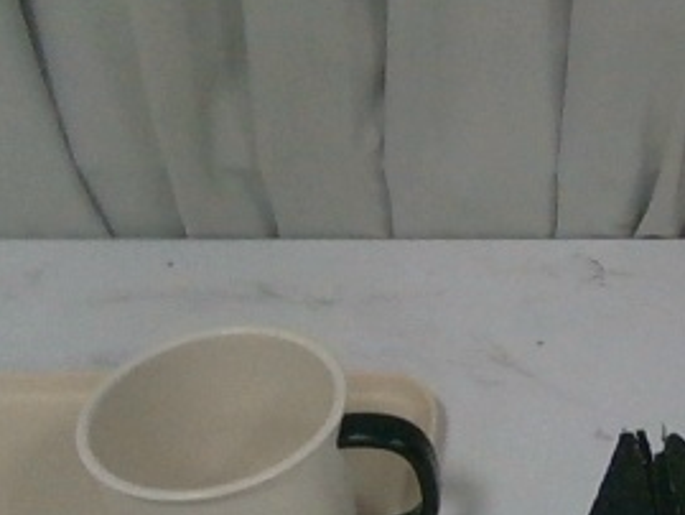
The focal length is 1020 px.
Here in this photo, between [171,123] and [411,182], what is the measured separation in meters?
0.139

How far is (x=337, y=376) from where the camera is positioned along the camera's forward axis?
1.268 ft

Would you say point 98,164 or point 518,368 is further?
point 98,164

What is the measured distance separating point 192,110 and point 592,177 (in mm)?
231

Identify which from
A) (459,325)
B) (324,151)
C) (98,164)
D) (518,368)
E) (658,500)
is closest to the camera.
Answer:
(658,500)

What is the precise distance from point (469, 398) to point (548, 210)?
6.07 inches

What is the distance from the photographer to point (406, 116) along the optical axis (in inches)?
22.44

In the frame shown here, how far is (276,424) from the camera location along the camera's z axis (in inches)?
17.40

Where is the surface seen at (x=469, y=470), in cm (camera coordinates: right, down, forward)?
(5.9, 9.8, 46.7)

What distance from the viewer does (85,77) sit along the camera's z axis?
1.955 ft

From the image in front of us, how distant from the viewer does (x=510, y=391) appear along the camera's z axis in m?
0.509

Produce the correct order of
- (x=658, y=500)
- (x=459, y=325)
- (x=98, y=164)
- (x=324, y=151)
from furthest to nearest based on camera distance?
(x=98, y=164) → (x=324, y=151) → (x=459, y=325) → (x=658, y=500)

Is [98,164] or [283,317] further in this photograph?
[98,164]

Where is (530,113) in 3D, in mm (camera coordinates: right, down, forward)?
(106, -81, 561)

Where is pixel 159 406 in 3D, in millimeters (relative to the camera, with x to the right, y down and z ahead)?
(-70, 58, 417)

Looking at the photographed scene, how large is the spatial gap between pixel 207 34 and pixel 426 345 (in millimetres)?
203

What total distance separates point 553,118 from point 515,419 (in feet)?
0.578

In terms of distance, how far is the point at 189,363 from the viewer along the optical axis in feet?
1.369

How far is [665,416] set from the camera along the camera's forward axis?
48.0 cm

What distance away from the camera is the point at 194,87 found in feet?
1.903

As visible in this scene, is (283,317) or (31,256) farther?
(31,256)

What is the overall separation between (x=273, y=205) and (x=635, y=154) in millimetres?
220

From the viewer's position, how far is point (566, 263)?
1.965ft
